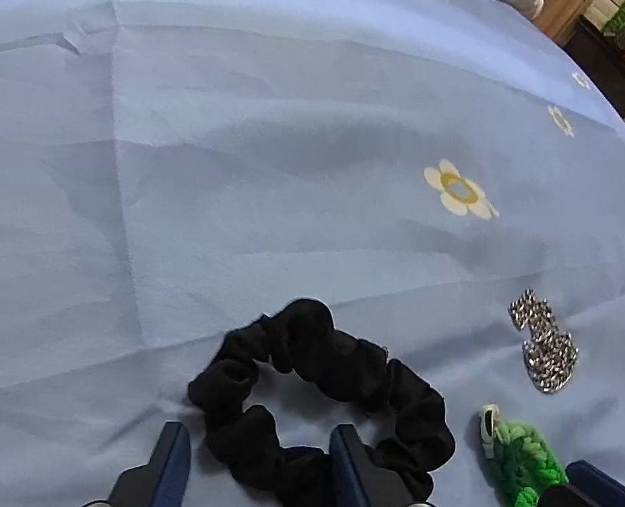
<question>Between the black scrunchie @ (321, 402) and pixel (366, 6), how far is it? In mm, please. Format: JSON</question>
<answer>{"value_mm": 396}</answer>
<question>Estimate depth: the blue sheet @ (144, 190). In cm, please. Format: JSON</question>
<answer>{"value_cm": 15.5}</answer>
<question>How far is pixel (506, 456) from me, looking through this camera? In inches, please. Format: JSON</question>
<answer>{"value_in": 5.5}</answer>
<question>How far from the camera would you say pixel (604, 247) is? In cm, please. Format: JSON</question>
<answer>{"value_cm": 29.2}</answer>
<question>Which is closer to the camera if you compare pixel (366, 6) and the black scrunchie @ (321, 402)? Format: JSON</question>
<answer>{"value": "black scrunchie @ (321, 402)"}</answer>
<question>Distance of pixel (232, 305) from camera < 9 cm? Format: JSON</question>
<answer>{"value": false}</answer>
